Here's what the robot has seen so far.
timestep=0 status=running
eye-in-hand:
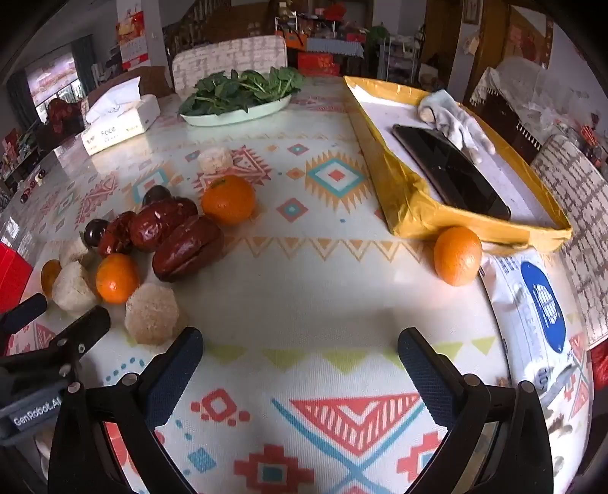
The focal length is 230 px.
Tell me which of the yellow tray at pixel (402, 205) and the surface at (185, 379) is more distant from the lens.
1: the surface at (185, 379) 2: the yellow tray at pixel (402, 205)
2: the yellow tray at pixel (402, 205)
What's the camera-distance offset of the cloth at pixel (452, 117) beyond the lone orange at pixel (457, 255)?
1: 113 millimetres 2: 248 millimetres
1: 113 millimetres
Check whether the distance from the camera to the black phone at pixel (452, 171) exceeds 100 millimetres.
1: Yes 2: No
1: Yes
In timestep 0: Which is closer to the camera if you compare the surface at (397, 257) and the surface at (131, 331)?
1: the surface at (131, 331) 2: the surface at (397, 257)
1: the surface at (131, 331)
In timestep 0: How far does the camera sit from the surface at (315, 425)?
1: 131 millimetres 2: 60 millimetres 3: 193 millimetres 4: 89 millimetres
4: 89 millimetres
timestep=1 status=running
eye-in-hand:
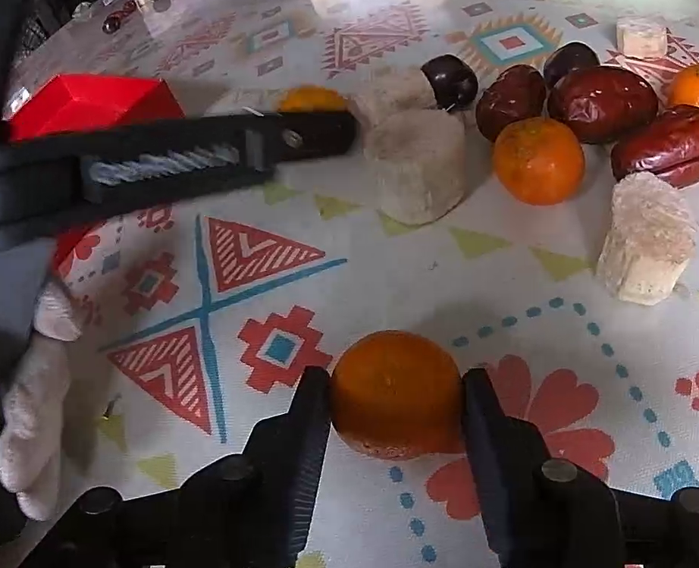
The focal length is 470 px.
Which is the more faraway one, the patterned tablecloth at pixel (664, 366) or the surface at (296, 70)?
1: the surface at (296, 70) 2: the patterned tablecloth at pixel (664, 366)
1: the surface at (296, 70)
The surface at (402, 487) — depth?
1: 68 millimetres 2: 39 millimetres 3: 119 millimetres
3: 119 millimetres
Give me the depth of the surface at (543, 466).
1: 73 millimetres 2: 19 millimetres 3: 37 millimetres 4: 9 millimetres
1: 73 millimetres
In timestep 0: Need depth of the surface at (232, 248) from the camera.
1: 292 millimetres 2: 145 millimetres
2: 145 millimetres
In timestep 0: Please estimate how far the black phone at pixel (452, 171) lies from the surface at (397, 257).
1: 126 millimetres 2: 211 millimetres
1: 126 millimetres
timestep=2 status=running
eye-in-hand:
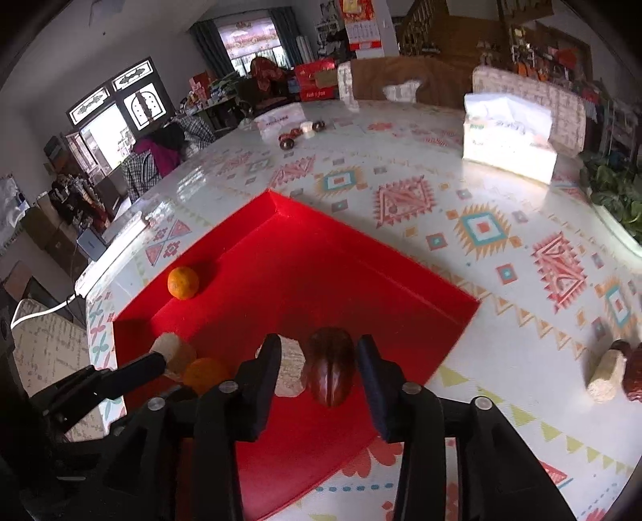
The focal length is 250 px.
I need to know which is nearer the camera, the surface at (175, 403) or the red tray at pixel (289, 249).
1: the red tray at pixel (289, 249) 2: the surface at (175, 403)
2: the surface at (175, 403)
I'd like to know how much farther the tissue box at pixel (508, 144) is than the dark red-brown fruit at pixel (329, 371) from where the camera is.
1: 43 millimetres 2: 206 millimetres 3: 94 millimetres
3: 94 millimetres
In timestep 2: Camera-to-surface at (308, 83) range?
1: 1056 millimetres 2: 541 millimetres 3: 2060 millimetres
3: 2060 millimetres
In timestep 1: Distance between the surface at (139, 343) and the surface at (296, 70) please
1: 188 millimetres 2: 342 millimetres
1: 188 millimetres
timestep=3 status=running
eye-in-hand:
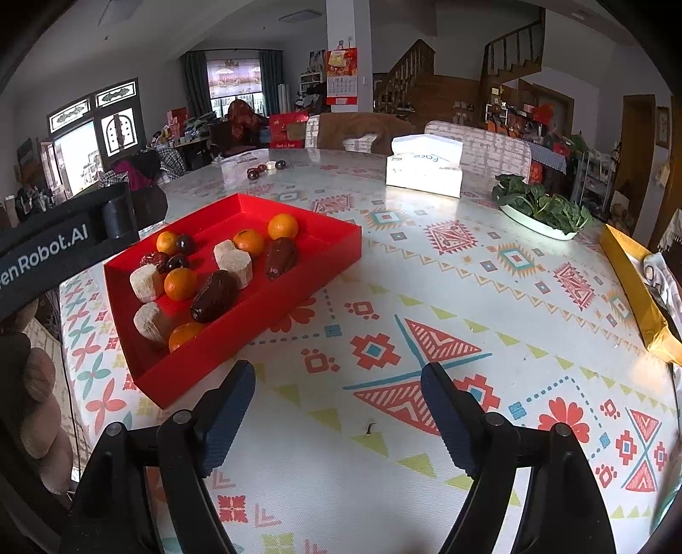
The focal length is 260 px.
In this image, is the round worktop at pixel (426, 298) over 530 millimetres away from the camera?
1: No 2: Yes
1: No
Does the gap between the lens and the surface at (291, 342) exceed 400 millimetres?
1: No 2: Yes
1: No
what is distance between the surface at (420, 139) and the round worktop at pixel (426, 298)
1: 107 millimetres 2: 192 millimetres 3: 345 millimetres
3: 345 millimetres
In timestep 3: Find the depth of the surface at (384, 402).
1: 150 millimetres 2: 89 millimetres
1: 150 millimetres
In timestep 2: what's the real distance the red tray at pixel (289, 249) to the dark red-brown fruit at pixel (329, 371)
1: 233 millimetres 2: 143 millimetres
2: 143 millimetres
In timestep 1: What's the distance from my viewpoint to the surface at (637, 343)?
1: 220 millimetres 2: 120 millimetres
2: 120 millimetres
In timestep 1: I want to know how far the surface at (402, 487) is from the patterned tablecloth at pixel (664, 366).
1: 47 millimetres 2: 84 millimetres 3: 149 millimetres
2: 84 millimetres
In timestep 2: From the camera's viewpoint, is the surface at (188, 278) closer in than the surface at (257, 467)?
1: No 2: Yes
1: No
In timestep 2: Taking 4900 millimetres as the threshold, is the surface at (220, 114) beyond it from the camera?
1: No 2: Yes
1: No
